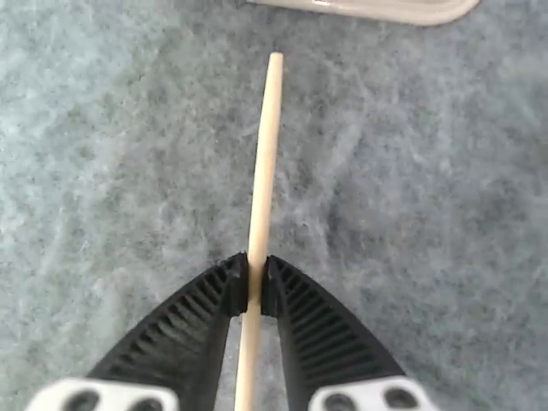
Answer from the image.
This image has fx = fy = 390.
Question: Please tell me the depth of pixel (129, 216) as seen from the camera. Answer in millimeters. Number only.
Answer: 151

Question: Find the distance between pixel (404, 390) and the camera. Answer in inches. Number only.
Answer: 3.0

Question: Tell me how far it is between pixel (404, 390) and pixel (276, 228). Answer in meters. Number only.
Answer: 0.073

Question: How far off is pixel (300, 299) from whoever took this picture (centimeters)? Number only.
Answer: 10.7

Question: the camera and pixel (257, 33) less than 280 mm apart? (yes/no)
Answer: Yes.

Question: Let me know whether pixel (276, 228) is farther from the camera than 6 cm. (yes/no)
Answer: Yes.

